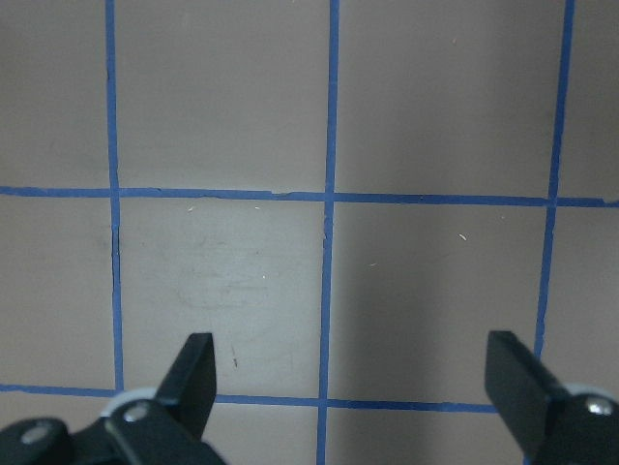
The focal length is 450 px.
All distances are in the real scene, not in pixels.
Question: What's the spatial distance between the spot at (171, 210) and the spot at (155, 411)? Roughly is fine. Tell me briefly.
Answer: Best guess: 43 cm.

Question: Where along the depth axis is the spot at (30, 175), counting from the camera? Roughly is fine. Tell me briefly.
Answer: 50 cm, roughly.

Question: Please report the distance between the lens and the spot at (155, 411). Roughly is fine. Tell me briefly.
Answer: Estimated at 10 cm.

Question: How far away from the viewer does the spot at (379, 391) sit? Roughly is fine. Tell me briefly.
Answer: Looks like 52 cm.

